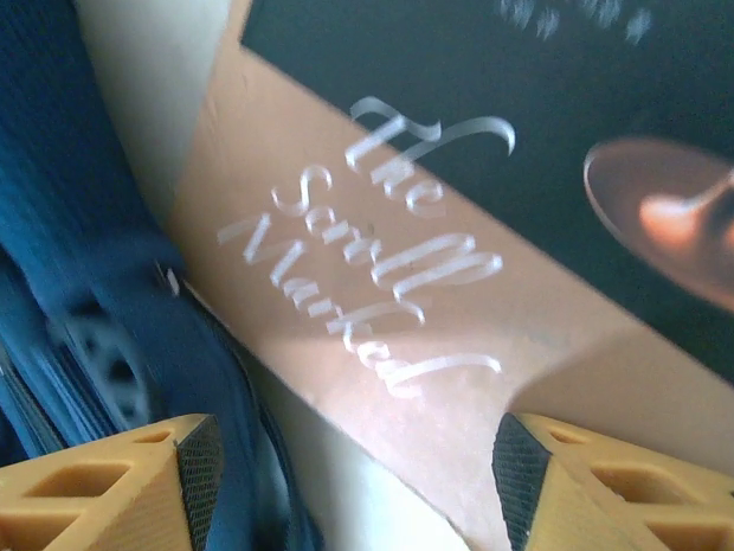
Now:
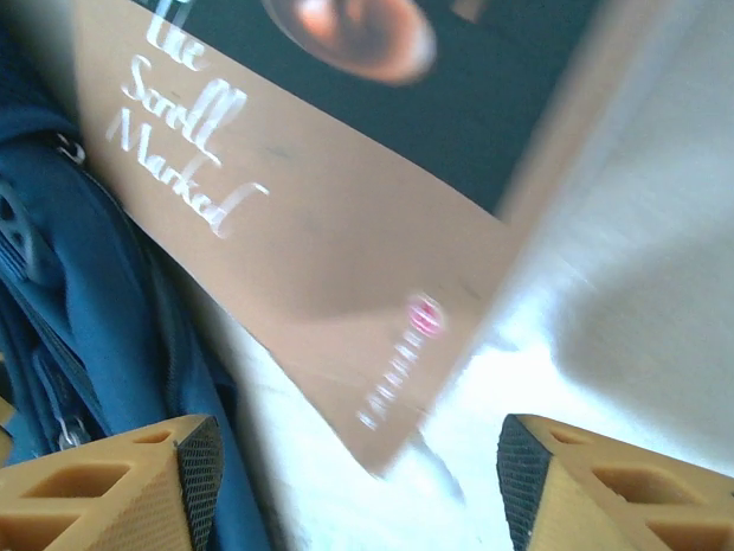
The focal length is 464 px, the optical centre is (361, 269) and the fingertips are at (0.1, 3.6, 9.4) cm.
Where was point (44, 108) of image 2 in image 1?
[161, 234]
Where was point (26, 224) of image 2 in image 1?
[146, 389]
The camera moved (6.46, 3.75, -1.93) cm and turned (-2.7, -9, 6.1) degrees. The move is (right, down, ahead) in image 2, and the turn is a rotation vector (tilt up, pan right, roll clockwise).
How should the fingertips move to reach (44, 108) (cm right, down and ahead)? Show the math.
In image 1: (161, 234)
Lens distortion: small
Corrected for the turn = (161, 234) rotated by (2.7, 9, -6.1) degrees = (238, 231)
Disparity in x = 238 - 44 = 194 px
Pixels from centre = 238 - 361 = -123 px
Depth = (focal length · move right - pixels from centre · move ahead) / disparity = (464 · 6.46 - (-123) · (-1.93)) / 194 = (2997.44 - 237.39) / 194 = 2760.05 / 194 = 14.2 cm
Right of the camera ≈ -9.9 cm
Down from the camera ≈ -5.0 cm
From the fingertips = (right, down, depth) - fingertips = (-9.9, -5.0, 14.2) - (0.1, 3.6, 9.4) = (-10.0, -8.6, 4.8) cm
Would closing now pinch that exact spot? no
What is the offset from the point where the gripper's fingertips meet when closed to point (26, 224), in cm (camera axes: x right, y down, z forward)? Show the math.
In image 1: (146, 389)
Lens distortion: small
Corrected for the turn = (146, 389) rotated by (2.7, 9, -6.1) degrees = (243, 377)
Disparity in x = 243 - 26 = 217 px
Pixels from centre = 243 - 361 = -118 px
Depth = (focal length · move right - pixels from centre · move ahead) / disparity = (464 · 6.46 - (-118) · (-1.93)) / 217 = (2997.44 - 227.74) / 217 = 2769.7 / 217 = 12.8 cm
Right of the camera ≈ -9.4 cm
Down from the camera ≈ -1.2 cm
From the fingertips = (right, down, depth) - fingertips = (-9.4, -1.2, 12.8) - (0.1, 3.6, 9.4) = (-9.5, -4.8, 3.4) cm
Would closing now pinch that exact spot? no
